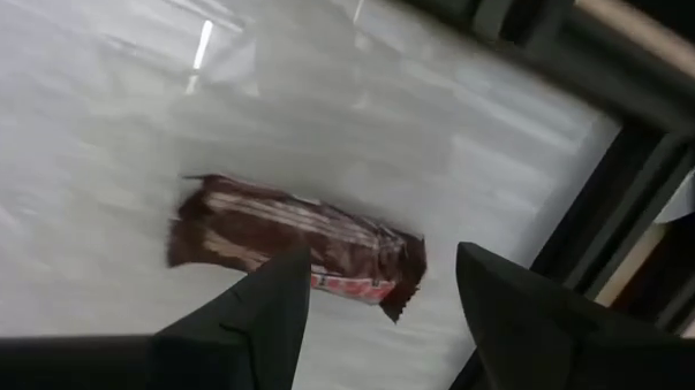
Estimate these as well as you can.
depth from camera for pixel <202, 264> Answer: 15.0 centimeters
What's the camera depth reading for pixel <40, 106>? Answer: 12.3 centimeters
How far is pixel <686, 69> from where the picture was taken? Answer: 13.3 centimeters
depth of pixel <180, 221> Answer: 13.7 centimeters
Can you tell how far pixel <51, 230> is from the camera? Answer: 13.8 centimeters
